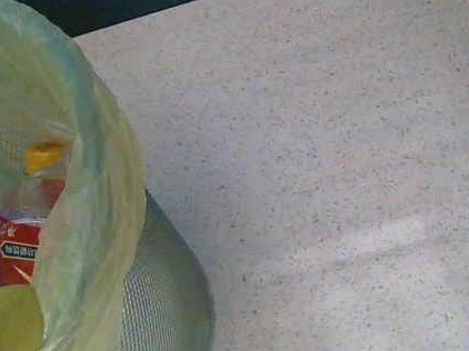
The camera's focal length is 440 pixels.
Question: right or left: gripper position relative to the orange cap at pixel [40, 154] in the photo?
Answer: Right.

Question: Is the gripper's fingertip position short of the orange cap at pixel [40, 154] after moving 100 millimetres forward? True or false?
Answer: True.

